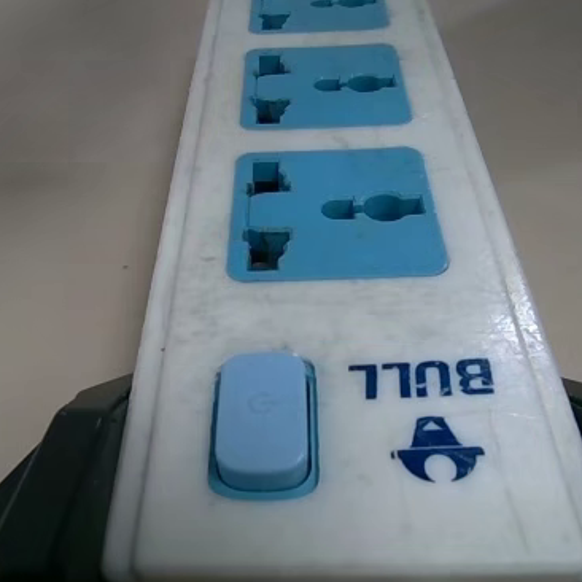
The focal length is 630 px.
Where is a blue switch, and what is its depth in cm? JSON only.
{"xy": [261, 426], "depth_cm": 7.0}
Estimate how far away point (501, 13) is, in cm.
21.6
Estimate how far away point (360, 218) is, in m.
0.096
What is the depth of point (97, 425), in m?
0.074
